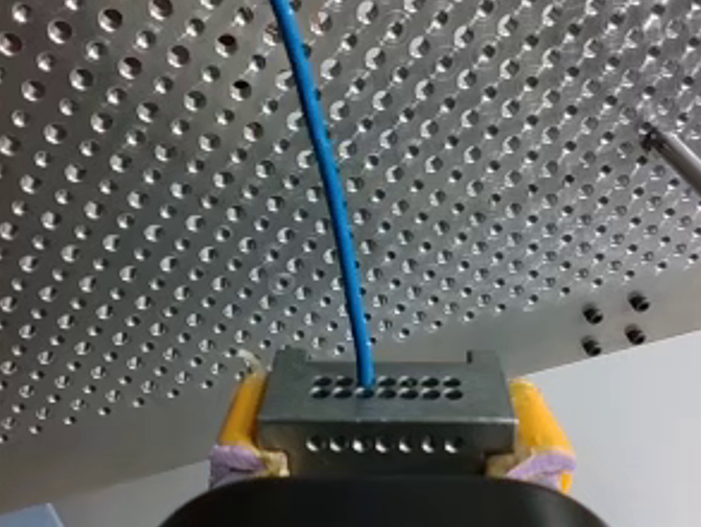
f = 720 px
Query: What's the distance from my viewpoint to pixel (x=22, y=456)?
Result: about 43.4 centimetres
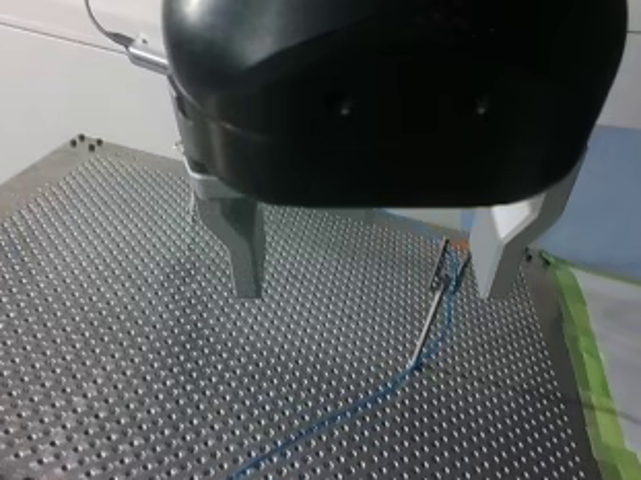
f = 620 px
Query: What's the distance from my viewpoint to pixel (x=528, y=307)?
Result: about 88.5 centimetres
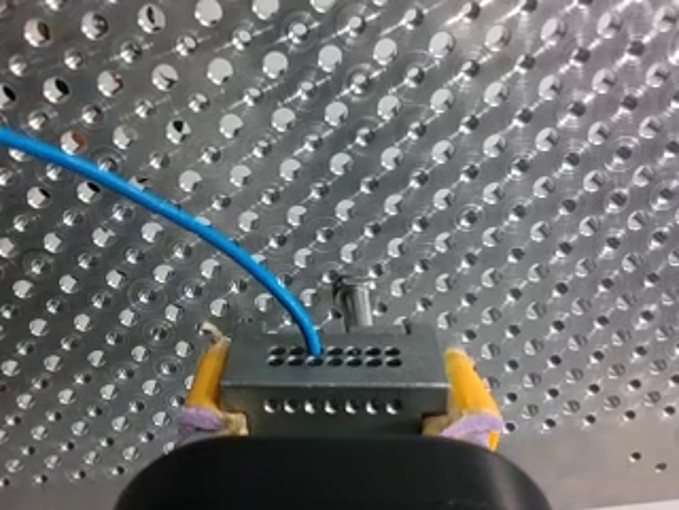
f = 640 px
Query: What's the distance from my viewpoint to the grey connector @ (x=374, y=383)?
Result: about 13.1 centimetres
